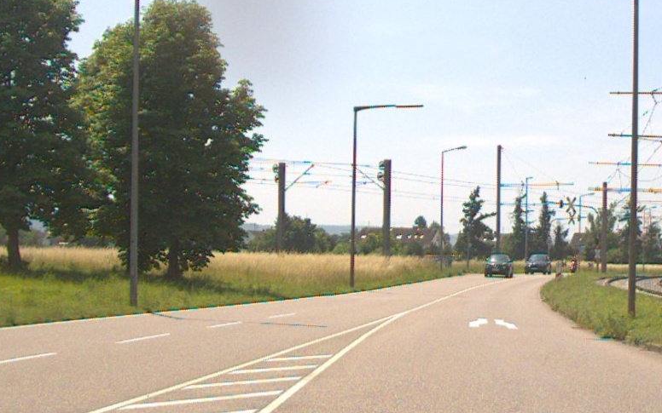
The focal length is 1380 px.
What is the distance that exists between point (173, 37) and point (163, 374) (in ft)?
121

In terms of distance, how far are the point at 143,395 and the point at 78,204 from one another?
3563 cm

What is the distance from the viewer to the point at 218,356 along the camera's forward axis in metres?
23.0

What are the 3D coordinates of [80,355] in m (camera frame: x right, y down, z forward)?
(-3.94, 2.27, 22.44)

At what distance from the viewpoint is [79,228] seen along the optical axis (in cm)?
5178

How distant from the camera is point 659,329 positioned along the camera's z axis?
30412mm

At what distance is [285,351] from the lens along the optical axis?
24440mm

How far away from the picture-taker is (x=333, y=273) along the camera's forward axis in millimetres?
70291

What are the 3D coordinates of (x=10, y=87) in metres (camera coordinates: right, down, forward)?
(-11.22, -4.00, 50.75)

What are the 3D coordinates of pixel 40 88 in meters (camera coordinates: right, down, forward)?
(-10.45, -4.06, 51.97)

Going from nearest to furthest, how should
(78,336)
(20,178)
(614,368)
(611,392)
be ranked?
(611,392)
(614,368)
(78,336)
(20,178)

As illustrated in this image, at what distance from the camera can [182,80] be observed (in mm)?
54462

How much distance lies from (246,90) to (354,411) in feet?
135

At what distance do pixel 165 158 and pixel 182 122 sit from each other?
5.56ft

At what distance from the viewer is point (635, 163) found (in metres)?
36.4

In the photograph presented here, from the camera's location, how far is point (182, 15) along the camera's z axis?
5517 cm

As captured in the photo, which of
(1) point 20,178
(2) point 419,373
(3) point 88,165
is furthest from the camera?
(3) point 88,165

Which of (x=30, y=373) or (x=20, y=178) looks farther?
(x=20, y=178)

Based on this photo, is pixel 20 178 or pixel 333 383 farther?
pixel 20 178

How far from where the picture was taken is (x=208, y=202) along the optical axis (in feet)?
178

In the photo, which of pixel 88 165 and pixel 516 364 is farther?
pixel 88 165

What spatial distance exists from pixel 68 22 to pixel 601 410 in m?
39.7

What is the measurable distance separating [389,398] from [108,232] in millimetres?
40001
